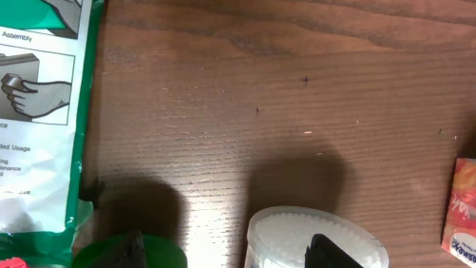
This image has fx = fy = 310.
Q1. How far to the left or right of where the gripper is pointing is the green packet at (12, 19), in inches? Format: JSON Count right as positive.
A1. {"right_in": -4.4}

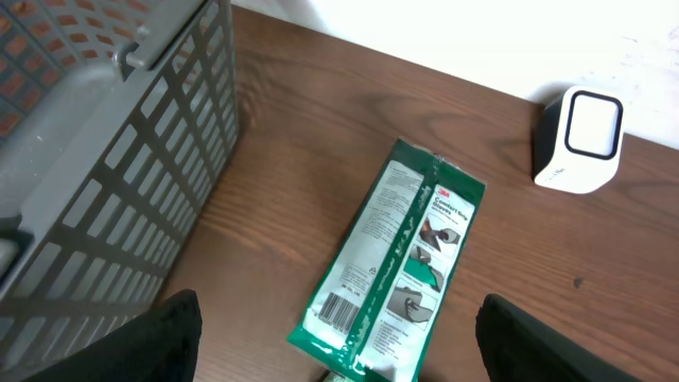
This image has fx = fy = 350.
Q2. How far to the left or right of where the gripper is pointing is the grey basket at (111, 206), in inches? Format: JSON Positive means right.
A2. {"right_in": -5.5}

